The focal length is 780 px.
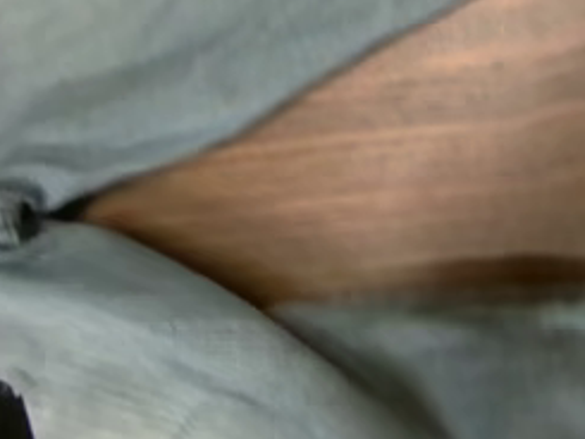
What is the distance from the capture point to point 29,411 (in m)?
0.311

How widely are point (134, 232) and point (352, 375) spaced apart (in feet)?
0.314

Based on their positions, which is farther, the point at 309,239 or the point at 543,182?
the point at 309,239

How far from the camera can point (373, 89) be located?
26.1cm

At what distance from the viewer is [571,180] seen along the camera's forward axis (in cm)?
24.6

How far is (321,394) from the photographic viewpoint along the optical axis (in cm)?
27.4

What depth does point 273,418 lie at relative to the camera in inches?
11.07

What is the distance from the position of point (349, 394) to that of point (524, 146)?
0.103 meters

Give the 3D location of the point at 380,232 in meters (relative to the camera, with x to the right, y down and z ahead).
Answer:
(0.031, 0.004, 0.268)

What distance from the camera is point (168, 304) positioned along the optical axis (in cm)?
28.5

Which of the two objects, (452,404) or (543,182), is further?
(452,404)

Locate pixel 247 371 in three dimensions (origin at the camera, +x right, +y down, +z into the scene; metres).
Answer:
(-0.015, 0.052, 0.279)

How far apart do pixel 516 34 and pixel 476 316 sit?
0.095 meters

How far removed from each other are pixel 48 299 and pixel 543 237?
0.590 ft

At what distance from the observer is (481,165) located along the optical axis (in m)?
0.254

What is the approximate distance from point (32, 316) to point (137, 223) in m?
0.054

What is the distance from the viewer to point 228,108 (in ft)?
0.908

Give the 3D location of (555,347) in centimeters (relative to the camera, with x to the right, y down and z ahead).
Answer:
(8.7, 4.2, 25.6)

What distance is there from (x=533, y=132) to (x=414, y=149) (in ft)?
0.130

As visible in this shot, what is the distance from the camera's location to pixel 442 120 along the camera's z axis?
0.839ft
